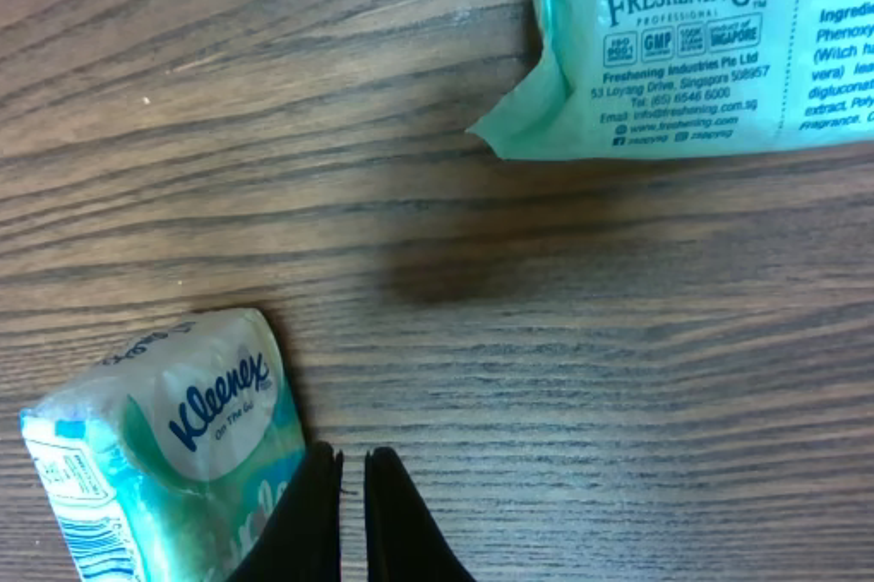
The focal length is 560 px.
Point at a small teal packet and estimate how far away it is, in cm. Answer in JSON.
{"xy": [165, 442], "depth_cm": 9.5}
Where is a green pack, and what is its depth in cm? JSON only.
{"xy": [713, 60], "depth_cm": 7.7}
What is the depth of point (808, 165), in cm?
10.0
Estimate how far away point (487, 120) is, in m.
0.092
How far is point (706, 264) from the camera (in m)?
0.109
